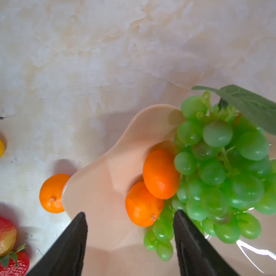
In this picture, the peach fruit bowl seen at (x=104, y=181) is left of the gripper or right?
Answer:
Left!
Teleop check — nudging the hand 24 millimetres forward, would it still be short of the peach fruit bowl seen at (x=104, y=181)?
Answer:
yep
